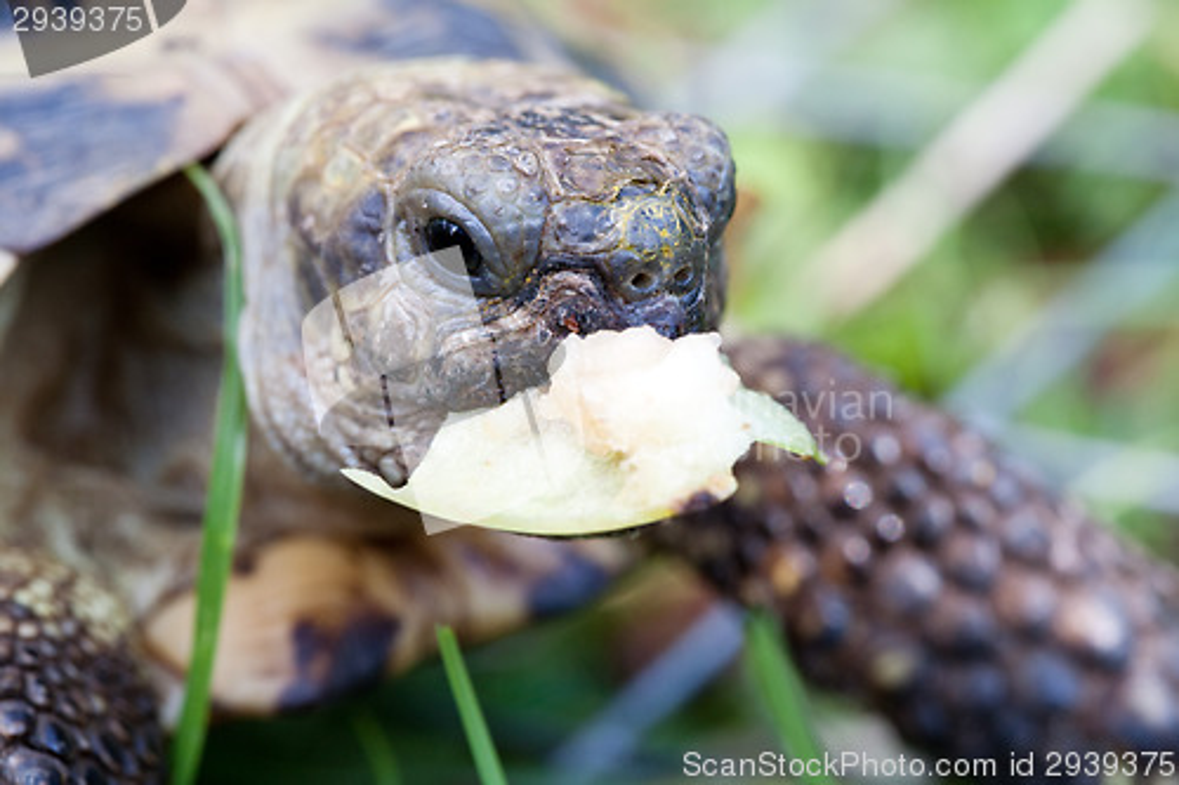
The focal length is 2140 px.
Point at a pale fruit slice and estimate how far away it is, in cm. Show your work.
Pixel: (600, 442)
Edges: (359, 484), (784, 409)
Apparent size = √((784 − 359)² + (484 − 409)²) = 432 px
Real size ≈ 2.8 cm
Depth = focal length × real size / apparent size = 2140 × 2.8 / 432 = 13.9 cm
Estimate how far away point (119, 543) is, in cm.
18.5
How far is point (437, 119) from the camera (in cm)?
15.1
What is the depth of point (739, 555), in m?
0.196
